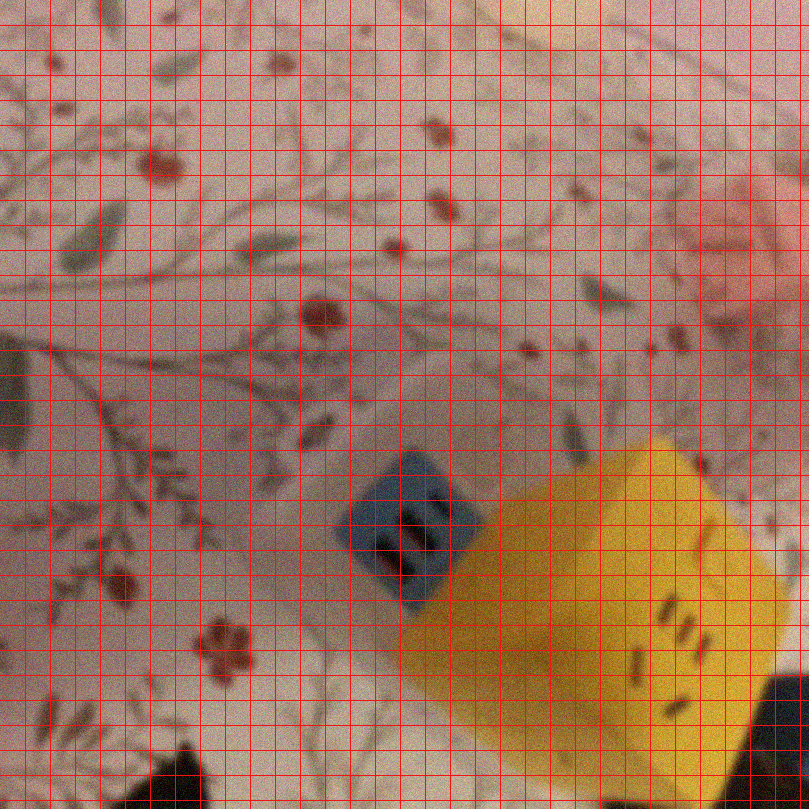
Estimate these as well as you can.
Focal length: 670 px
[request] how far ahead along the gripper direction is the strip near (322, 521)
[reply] 7.1 centimeters
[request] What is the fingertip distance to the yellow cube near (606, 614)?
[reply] 4.2 centimeters
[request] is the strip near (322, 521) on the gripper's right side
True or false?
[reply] false
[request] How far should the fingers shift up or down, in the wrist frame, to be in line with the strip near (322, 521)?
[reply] up 0.8 centimeters
